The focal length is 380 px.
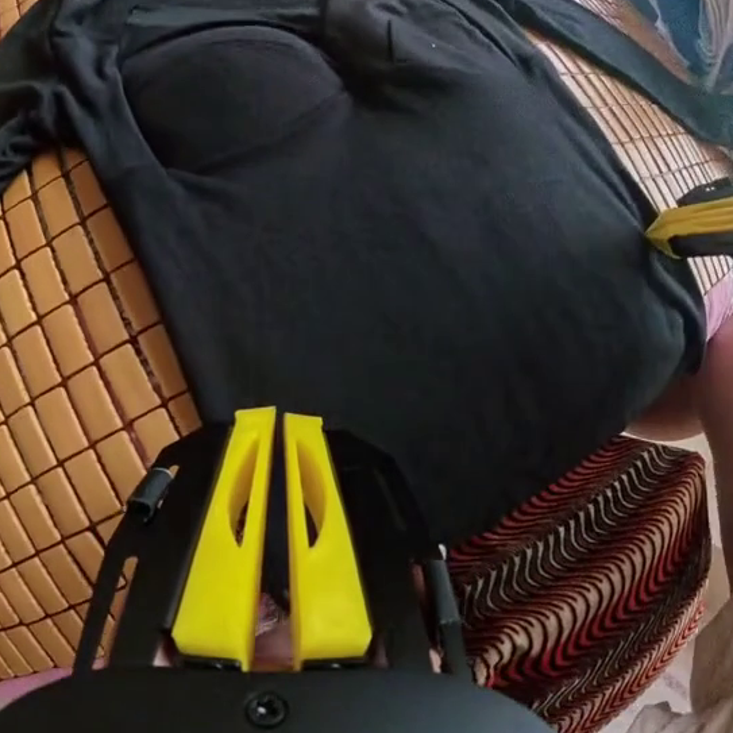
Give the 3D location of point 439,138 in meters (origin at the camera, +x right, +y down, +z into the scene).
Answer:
(0.058, -0.161, 0.248)

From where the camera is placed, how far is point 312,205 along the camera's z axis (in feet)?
0.702

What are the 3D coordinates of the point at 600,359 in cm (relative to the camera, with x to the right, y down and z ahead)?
(18.4, -0.9, 27.5)

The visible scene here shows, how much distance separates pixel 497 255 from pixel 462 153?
0.078 m

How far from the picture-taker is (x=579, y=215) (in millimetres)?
275

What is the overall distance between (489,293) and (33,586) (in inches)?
14.02

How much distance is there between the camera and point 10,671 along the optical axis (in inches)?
5.29

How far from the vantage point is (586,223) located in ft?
0.906

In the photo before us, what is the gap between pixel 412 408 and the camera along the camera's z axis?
22.2 centimetres

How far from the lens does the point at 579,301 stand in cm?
26.7

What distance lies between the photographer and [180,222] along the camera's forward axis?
19.0cm

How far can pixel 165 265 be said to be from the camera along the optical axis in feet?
0.608

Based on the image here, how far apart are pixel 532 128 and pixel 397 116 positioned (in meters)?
0.118

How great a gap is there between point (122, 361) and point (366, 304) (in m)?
0.142

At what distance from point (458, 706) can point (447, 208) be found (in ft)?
0.829

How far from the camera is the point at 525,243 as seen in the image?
25.6 cm

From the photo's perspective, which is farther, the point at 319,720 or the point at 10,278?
the point at 10,278

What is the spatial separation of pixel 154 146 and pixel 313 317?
148 millimetres

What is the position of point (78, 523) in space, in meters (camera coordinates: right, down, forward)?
(-0.165, 0.090, 0.166)

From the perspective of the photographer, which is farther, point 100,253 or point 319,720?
point 100,253

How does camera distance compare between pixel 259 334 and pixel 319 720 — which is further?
pixel 259 334
